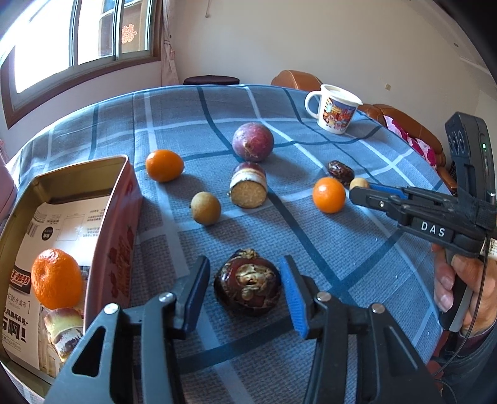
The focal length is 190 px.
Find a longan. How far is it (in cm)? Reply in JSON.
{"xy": [206, 207], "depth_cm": 15.0}
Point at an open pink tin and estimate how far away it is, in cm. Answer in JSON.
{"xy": [123, 217], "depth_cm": 12.1}
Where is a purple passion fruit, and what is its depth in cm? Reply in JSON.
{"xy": [253, 141], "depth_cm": 20.9}
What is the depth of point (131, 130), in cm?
25.4
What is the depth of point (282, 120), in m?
0.367
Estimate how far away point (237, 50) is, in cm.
167.2
